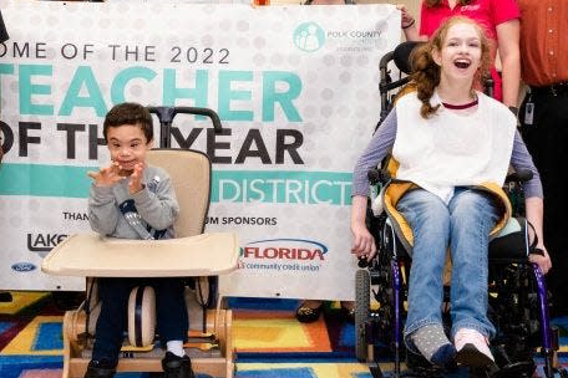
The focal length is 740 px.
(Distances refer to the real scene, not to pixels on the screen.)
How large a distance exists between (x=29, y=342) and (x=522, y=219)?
187 centimetres

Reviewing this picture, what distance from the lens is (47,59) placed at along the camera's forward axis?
3025 mm

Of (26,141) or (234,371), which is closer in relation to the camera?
(234,371)

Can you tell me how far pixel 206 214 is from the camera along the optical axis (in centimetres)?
239

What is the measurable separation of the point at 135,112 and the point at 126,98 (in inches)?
35.5

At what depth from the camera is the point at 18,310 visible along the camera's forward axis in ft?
11.0

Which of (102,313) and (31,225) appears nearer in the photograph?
(102,313)

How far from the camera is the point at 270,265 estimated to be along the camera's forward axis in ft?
10.3

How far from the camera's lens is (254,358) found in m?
2.75

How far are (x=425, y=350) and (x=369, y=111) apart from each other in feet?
4.18

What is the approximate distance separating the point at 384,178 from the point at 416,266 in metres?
0.35

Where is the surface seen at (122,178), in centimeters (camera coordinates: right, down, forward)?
(-47, -3, 214)

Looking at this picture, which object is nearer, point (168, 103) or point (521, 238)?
point (521, 238)

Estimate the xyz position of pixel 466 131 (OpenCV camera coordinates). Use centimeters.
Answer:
(58, -19, 246)

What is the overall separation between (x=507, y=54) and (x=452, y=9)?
0.92 ft

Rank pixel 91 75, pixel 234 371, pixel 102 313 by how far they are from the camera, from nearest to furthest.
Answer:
1. pixel 102 313
2. pixel 234 371
3. pixel 91 75

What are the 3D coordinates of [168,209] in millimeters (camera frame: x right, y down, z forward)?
(-349, 62, 2233)

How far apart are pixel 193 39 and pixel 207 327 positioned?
4.51 feet

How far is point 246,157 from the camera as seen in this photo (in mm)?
3122

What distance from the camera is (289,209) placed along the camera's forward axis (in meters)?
3.14

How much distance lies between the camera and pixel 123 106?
87.5 inches

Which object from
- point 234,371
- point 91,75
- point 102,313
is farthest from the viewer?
point 91,75

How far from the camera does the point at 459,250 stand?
219cm
